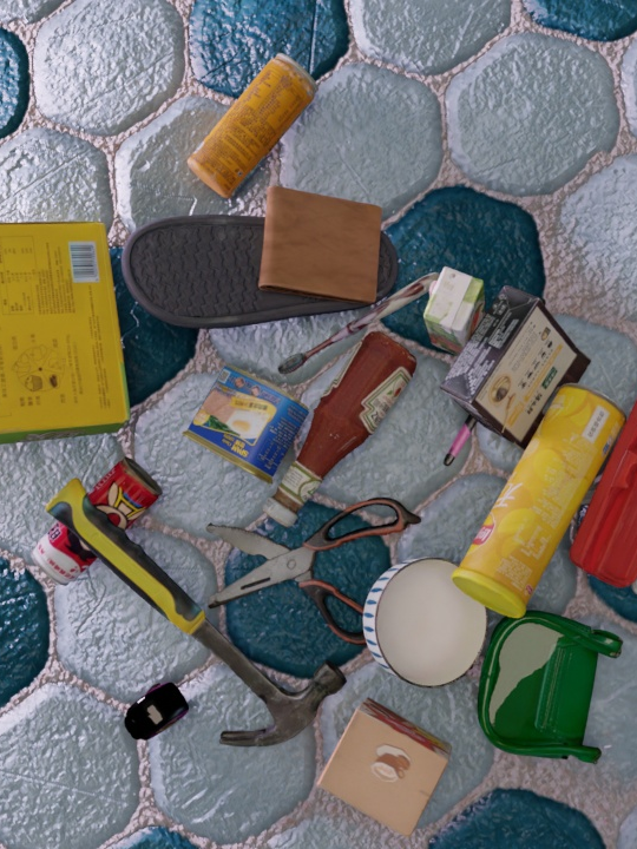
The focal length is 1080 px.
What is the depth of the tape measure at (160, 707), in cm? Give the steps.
Edges: (126, 730), (181, 692)
True size ~ 6.4 cm
Apparent size = sqrt((181 - 126)**2 + (730 - 692)**2) = 67 px
Depth = focal length * true size / apparent size = 1080 * 6.4 / 67 = 103.2 cm
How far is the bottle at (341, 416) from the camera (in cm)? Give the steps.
Edges: (399, 343), (272, 519)
True size ~ 20.9 cm
Apparent size = sqrt((399 - 272)**2 + (519 - 343)**2) = 217 px
Depth = focal length * true size / apparent size = 1080 * 20.9 / 217 = 104.0 cm
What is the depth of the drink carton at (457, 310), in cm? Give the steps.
Edges: (466, 273), (437, 347)
True size ~ 7.4 cm
Apparent size = sqrt((466 - 437)**2 + (347 - 273)**2) = 79 px
Depth = focal length * true size / apparent size = 1080 * 7.4 / 79 = 101.2 cm
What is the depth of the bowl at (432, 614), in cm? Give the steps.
Edges: (424, 557), (424, 687)
True size ~ 11.9 cm
Apparent size = 687 - 557 = 130 px
Depth = focal length * true size / apparent size = 1080 * 11.9 / 130 = 98.9 cm
